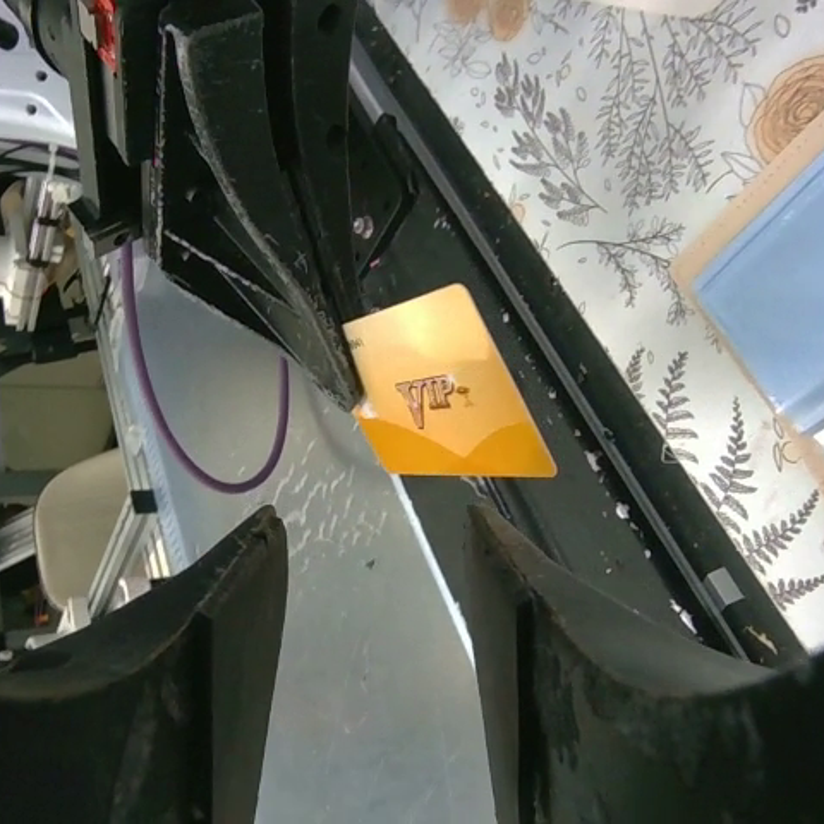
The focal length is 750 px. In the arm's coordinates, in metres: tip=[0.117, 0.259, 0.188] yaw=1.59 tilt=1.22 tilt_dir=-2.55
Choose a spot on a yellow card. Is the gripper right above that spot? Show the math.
Yellow card: at (445, 419)
Where the gripper would land: (819, 483)
Error right in the picture ≈ -0.037 m
Error up in the picture ≈ 0.020 m
Picture right, in the arm's axes = (cos(yaw), sin(yaw)) = (cos(1.59), sin(1.59)) = (-0.019, 1.000)
Picture up, in the arm's axes = (-sin(yaw), cos(yaw)) = (-1.000, -0.019)
Move = error right · picture right + error up · picture up = -0.037 · (-0.019, 1.000) + 0.020 · (-1.000, -0.019) = (-0.019, -0.037) m
Goal = tip + move = (0.117, 0.259) + (-0.019, -0.037) = (0.098, 0.222) m
Distance to move = √((-0.019)² + (-0.037)²) = 0.042 m
Lined up (within 0.02 m)? 0.042 ≥ 0.02, so no
